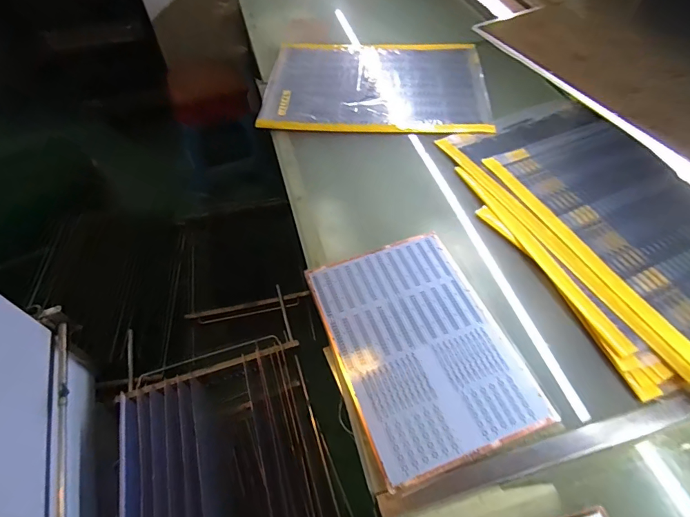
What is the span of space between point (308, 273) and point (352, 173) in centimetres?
37.4

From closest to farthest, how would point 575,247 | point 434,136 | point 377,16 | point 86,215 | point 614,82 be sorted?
point 614,82 < point 575,247 < point 434,136 < point 86,215 < point 377,16

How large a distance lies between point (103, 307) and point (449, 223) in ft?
3.408

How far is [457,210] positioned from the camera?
1241 millimetres

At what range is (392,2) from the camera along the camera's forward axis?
185.8 centimetres

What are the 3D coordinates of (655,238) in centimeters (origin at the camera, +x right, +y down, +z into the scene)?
(57.4, -3.8, 75.3)

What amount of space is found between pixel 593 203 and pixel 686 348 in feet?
1.039

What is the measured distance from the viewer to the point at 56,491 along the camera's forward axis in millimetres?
704

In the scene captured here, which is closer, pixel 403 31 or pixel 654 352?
pixel 654 352

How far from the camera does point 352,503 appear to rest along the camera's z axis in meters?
1.043

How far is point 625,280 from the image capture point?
2.330 ft

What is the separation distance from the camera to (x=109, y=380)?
3.606 feet

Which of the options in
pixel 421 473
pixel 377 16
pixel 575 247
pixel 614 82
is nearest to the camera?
pixel 421 473

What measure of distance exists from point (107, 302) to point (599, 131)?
1.385 m

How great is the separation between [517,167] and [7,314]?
3.435 ft

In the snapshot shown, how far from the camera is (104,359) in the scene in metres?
1.111

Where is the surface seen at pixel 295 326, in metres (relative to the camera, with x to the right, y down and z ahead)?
(-0.157, 0.216, 1.296)

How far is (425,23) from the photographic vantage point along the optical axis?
1.852 metres

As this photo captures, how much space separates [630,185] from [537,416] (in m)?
0.531

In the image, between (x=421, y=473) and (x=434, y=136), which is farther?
(x=434, y=136)

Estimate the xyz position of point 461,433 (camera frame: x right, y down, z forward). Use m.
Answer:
(0.170, 0.256, 0.594)

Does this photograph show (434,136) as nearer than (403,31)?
Yes

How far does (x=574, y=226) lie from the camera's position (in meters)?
0.793
